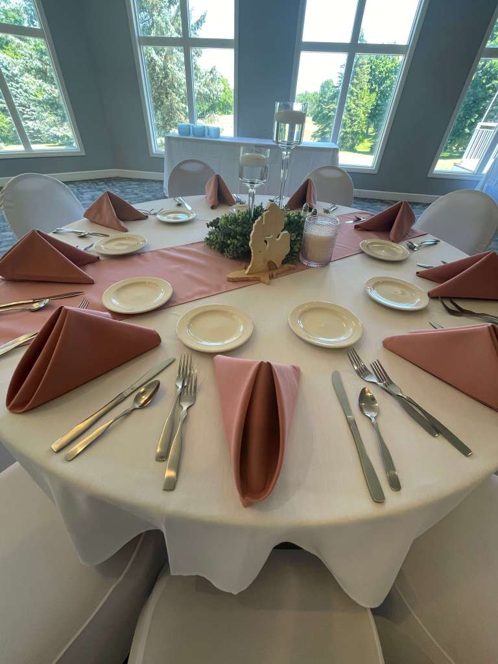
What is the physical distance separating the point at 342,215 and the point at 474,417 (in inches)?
45.3

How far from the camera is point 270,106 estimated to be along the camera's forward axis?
3816mm

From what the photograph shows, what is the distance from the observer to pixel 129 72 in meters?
3.98

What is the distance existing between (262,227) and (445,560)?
863mm

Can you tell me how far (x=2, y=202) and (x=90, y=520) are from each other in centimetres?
141

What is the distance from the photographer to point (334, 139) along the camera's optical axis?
4102 mm

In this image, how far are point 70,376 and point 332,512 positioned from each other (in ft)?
1.52

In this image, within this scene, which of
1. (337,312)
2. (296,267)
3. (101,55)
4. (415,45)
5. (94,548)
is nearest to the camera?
(94,548)

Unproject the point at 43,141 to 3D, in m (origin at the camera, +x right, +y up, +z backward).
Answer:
(-2.95, 2.74, -4.11)

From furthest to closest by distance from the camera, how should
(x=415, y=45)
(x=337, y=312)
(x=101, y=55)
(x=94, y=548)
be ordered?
(x=101, y=55), (x=415, y=45), (x=337, y=312), (x=94, y=548)

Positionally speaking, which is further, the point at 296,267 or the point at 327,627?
the point at 296,267

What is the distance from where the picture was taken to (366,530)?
1.27ft

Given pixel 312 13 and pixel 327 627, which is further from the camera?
pixel 312 13

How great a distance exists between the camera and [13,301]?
703 millimetres

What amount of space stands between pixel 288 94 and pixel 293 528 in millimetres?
4758

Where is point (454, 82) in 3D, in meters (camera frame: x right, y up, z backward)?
(2.47, 3.00, -3.44)

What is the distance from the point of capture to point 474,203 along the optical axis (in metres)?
1.42

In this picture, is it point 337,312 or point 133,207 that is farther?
point 133,207

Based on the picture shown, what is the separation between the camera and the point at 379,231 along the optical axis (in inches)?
49.0

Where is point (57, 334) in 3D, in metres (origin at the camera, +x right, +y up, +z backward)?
(-0.34, 0.00, -0.50)

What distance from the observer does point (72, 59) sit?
3.82m

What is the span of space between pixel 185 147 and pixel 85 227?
2.91 m

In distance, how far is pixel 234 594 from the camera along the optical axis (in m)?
0.52
